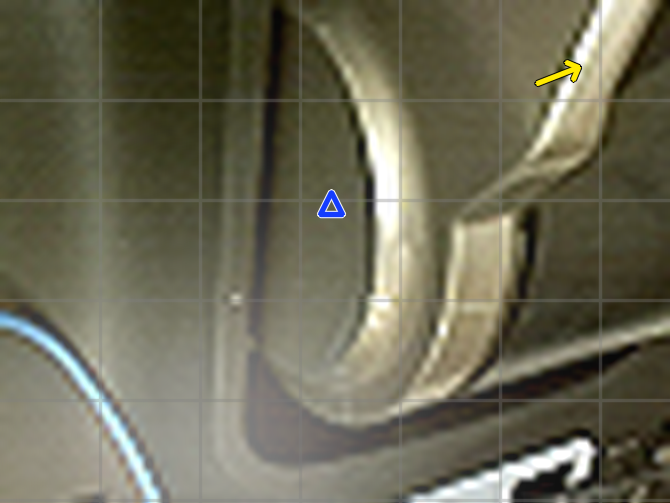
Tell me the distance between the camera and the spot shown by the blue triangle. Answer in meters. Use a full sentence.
The distance from the camera to the spot shown by the blue triangle is 0.171 meters.
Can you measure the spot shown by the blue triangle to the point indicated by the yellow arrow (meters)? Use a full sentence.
Measured point to point, the spot shown by the blue triangle and the point indicated by the yellow arrow are 0.060 meters apart.
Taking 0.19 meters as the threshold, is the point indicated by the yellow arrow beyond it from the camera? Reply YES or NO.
NO
